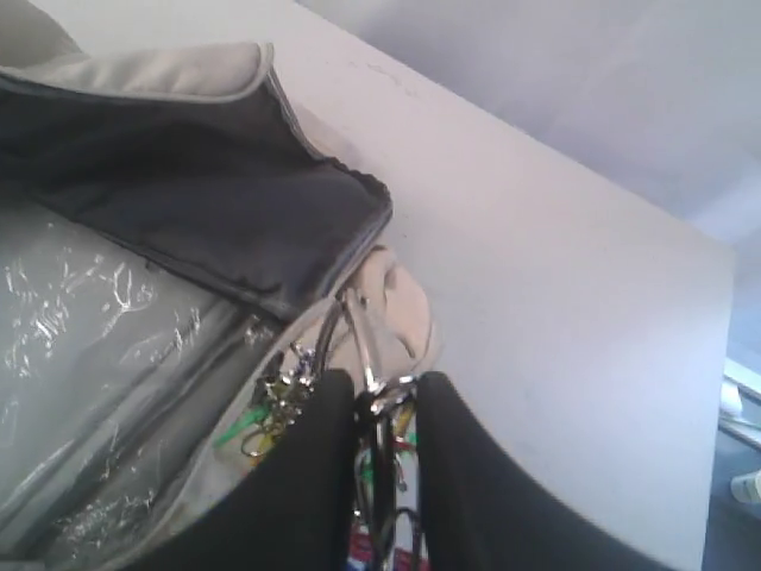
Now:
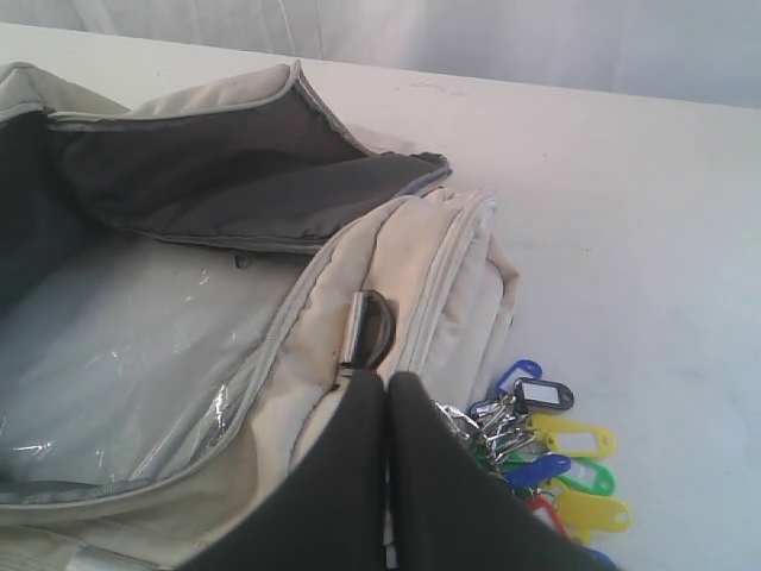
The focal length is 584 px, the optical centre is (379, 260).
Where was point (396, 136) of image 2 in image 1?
[339, 126]
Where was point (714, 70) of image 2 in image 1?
[634, 155]
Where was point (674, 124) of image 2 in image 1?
[588, 204]
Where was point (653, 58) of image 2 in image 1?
[591, 124]
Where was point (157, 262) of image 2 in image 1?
[49, 230]
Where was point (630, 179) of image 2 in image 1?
[538, 251]
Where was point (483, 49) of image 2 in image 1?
[447, 48]
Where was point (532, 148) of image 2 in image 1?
[464, 188]
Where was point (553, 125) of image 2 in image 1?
[489, 168]
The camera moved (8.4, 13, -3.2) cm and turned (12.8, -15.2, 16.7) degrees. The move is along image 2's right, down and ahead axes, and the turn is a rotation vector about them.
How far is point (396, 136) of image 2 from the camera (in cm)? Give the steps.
In image 1: (339, 126)
Lens distortion: small
With the camera's turn undone = (339, 126) rotated by (-12.8, 15.2, -16.7) degrees = (475, 251)
Disparity in y = 251 - 136 = 115 px
Pixels from centre = 251 - 260 = -9 px
Depth = (focal length * move down - pixels from centre * move ahead) / disparity = (584 * 13 - (-9) * (-3.2)) / 115 = (7592 - 28.8) / 115 = 7563.2 / 115 = 65.8 cm
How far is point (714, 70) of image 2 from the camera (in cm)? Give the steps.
In image 1: (634, 155)
Lens distortion: small
With the camera's turn undone = (634, 155) rotated by (-12.8, 15.2, -16.7) degrees = (804, 177)
Disparity in y = 177 - 70 = 107 px
Pixels from centre = 177 - 260 = -83 px
Depth = (focal length * move down - pixels from centre * move ahead) / disparity = (584 * 13 - (-83) * (-3.2)) / 107 = (7592 - 265.6) / 107 = 7326.4 / 107 = 68.5 cm
